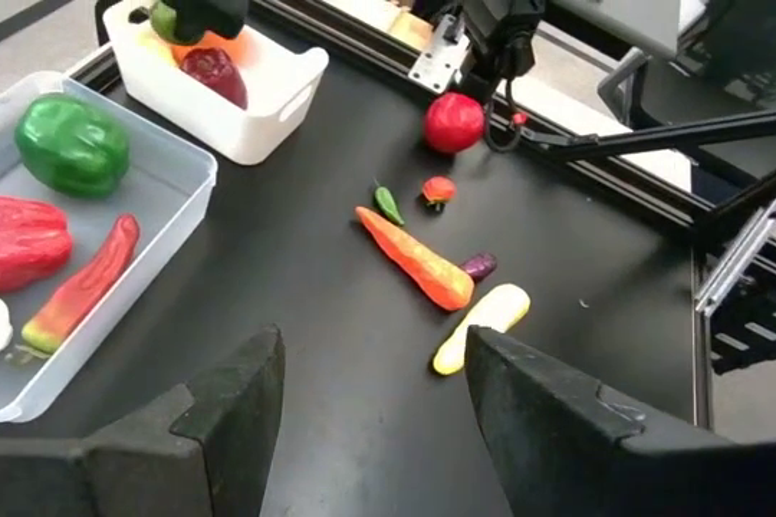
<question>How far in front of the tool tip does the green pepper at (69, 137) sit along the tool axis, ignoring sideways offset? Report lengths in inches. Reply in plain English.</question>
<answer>The gripper's remaining advance to be level with the green pepper at (69, 137) is 12 inches.</answer>
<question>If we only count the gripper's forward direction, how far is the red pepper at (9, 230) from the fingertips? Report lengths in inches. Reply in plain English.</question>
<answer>In the pointing direction, the distance still to close between the jaws and the red pepper at (9, 230) is 9 inches.</answer>
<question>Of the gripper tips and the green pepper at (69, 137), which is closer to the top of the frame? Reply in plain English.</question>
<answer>The green pepper at (69, 137) is nearer the top of the frame than the gripper tips.</answer>
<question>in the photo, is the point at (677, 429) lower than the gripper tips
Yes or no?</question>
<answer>Yes.</answer>
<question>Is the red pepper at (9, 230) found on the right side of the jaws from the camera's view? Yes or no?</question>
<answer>No.</answer>
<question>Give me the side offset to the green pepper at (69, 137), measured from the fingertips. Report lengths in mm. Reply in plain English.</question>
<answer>Compared with the fingertips, the green pepper at (69, 137) sits off to the side by 229 millimetres to the left.</answer>
